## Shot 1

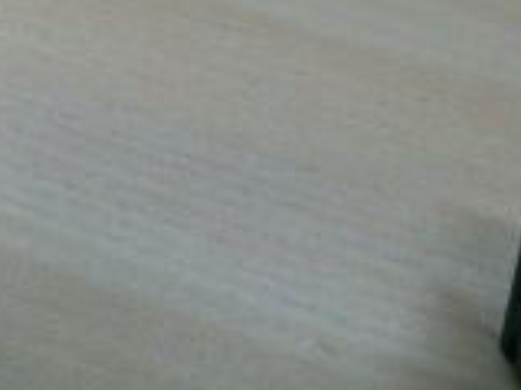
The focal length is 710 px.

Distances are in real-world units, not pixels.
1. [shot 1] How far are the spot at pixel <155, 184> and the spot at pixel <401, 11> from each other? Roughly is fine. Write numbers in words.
Six centimetres.
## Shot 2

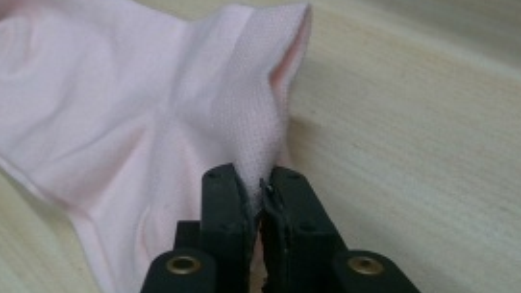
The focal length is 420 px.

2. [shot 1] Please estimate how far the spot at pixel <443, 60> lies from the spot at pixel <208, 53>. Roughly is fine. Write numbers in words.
Four centimetres.
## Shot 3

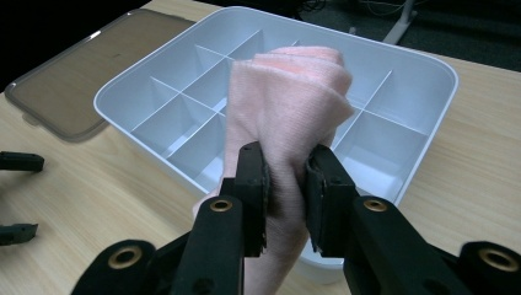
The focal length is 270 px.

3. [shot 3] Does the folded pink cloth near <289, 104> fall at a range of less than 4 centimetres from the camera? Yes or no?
No.
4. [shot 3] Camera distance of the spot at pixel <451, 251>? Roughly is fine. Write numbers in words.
Twenty-three centimetres.
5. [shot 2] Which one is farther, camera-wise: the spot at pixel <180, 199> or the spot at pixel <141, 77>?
The spot at pixel <141, 77>.
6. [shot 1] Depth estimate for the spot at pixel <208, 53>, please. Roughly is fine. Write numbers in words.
Fourteen centimetres.
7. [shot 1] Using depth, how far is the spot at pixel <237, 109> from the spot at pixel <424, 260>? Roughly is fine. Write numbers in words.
Four centimetres.
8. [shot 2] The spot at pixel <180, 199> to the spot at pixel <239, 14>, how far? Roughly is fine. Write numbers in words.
Six centimetres.
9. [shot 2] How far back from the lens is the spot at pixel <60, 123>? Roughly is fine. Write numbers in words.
Sixteen centimetres.
